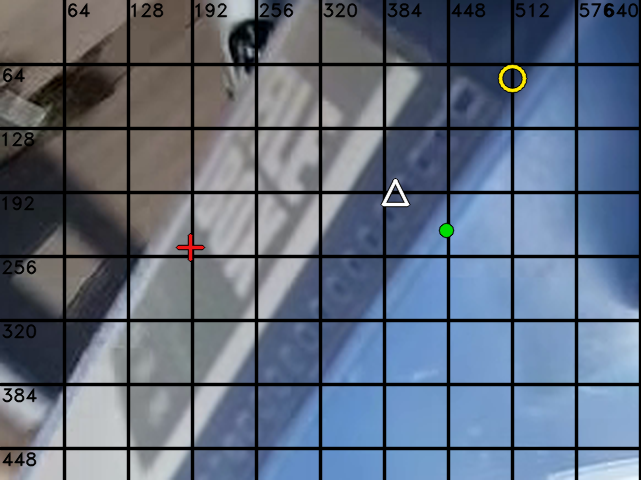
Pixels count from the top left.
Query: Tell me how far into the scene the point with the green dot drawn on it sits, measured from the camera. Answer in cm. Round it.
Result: roughly 8 centimeters
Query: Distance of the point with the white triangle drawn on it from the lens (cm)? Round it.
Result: roughly 8 centimeters
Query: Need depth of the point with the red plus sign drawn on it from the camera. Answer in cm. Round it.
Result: roughly 11 centimeters
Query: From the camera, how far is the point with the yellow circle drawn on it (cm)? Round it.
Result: roughly 7 centimeters
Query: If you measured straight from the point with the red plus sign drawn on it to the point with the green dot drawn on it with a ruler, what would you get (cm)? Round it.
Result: roughly 5 centimeters
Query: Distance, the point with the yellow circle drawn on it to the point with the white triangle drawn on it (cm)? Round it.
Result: roughly 2 centimeters
